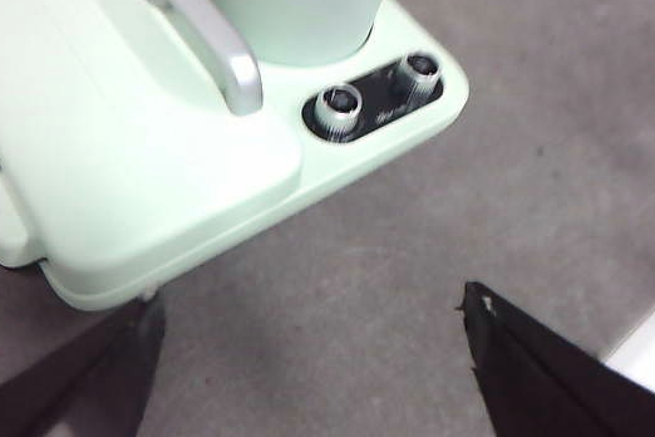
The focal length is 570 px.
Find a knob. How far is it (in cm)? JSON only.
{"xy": [338, 106], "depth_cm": 41.5}
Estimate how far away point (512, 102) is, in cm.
55.8
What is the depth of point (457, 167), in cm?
49.8
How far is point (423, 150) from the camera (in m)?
0.503
